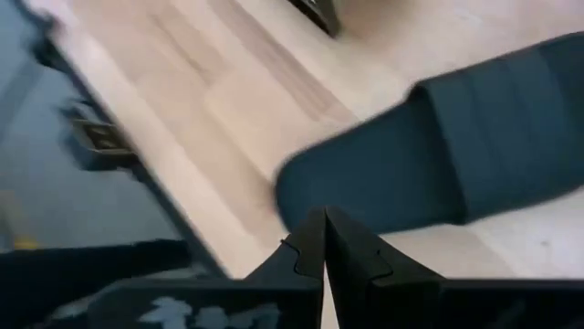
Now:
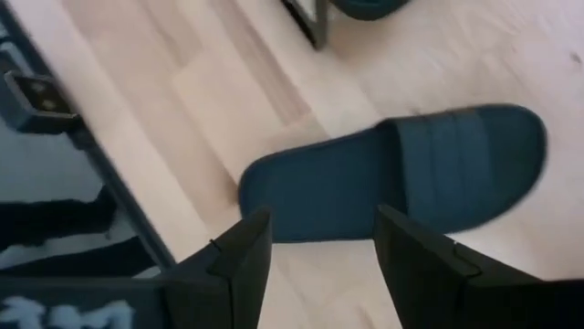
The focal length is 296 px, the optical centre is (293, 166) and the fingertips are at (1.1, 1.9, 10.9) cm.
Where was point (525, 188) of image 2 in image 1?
out of view
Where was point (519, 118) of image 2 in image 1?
out of view
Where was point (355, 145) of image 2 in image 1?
[389, 124]
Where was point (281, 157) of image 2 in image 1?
[312, 151]
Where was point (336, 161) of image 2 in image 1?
[371, 144]
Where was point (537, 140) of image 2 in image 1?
out of view
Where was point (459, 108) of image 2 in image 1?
[509, 52]
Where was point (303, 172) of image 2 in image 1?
[337, 162]
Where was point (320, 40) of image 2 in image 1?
[332, 26]
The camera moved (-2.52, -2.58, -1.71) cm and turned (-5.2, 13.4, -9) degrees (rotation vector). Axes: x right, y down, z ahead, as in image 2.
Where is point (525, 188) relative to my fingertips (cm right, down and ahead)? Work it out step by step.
Same point in image 1: out of view, so can't triangulate
Estimated depth ≈ 22.4 cm
Right of the camera ≈ 17.8 cm
Down from the camera ≈ 1.7 cm
From the fingertips = (right, down, depth) - fingertips = (17.8, 1.7, 22.4) - (1.1, 1.9, 10.9) = (16.7, -0.2, 11.5) cm
Would the fingertips close on that exact spot? no
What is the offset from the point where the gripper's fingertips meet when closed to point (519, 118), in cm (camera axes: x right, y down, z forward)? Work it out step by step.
Same point in image 1: out of view, so can't triangulate
Estimated depth ≈ 21.9 cm
Right of the camera ≈ 17.0 cm
Down from the camera ≈ -3.6 cm
From the fingertips = (right, down, depth) - fingertips = (17.0, -3.6, 21.9) - (1.1, 1.9, 10.9) = (15.9, -5.5, 11.0) cm
Would the fingertips close on that exact spot? no
